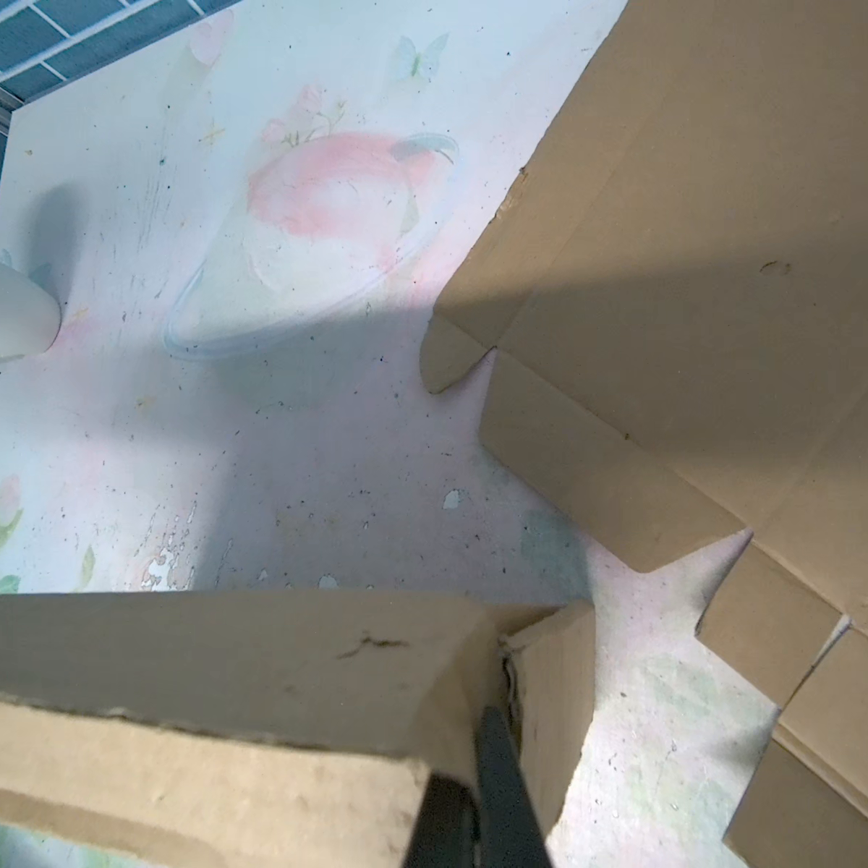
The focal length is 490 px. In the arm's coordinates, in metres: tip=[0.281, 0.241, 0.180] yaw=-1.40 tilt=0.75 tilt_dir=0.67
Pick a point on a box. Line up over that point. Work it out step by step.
Box: pixel (802, 281)
Going straight down, the gripper lands at: (597, 621)
Offset right in the image ≈ 0.101 m
Offset up in the image ≈ 0.149 m
Image right, in the arm's axes = (cos(yaw), sin(yaw)) = (cos(-1.40), sin(-1.40)) = (0.170, -0.985)
Image up, in the arm's axes = (-sin(yaw), cos(yaw)) = (0.985, 0.170)
Move = offset right × image right + offset up × image up = 0.101 × (0.170, -0.985) + 0.149 × (0.985, 0.170) = (0.164, -0.074) m
New position = tip + move = (0.281, 0.241) + (0.164, -0.074) = (0.445, 0.167) m
Distance to move = √(0.164² + (-0.074)²) = 0.180 m
Lined up already (within 0.02 m)? 0.180 ≥ 0.02, so no
